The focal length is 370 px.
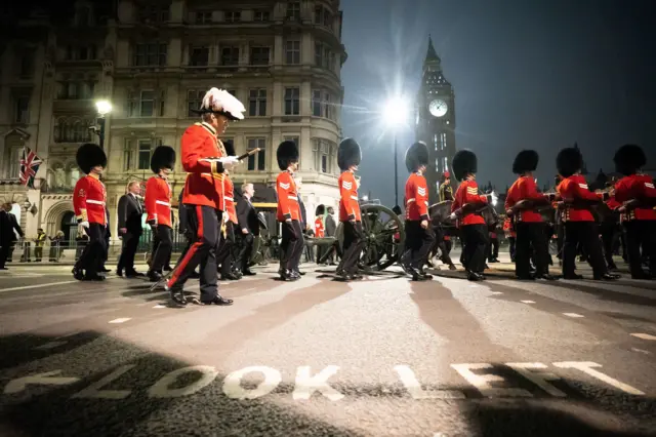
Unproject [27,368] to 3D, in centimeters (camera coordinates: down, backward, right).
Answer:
(79, -196, -159)

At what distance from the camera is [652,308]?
3824 millimetres

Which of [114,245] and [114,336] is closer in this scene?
[114,336]

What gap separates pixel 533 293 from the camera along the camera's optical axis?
194 inches

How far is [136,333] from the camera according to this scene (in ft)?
9.00

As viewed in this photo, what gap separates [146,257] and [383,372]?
1669cm

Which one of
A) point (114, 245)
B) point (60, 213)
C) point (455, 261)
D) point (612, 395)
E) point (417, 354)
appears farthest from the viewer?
point (60, 213)

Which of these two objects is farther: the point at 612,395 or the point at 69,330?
the point at 69,330

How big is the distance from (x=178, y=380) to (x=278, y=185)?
17.8 feet

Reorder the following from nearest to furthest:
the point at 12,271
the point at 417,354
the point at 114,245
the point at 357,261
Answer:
the point at 417,354 < the point at 357,261 < the point at 12,271 < the point at 114,245

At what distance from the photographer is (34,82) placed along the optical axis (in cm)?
3088

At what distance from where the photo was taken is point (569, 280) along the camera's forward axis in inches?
268

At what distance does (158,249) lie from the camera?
23.2ft

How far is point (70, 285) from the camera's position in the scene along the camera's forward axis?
21.1 feet

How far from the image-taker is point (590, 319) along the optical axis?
3.23m

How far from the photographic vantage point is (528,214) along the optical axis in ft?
22.7

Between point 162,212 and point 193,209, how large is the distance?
3556mm

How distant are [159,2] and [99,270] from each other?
99.5 feet

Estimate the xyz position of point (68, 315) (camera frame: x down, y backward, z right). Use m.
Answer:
(0.93, -3.56, -2.50)

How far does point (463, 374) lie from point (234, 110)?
3857 mm

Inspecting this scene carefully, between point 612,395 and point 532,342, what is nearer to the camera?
point 612,395

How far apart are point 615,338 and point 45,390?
3395 millimetres

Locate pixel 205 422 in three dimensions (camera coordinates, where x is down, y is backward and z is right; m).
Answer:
(0.73, -1.33, -0.44)
